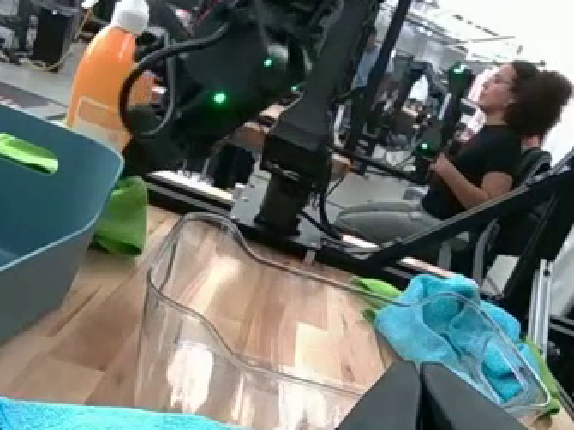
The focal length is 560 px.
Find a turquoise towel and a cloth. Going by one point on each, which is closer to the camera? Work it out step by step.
Turquoise towel: pixel (439, 331), depth: about 61.9 cm
Cloth: pixel (122, 223), depth: about 54.8 cm
Compare the depths: 54.8 < 61.9
Closer to the camera: cloth
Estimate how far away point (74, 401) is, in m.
0.349
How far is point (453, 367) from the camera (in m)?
0.566
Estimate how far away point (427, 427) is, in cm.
8.9
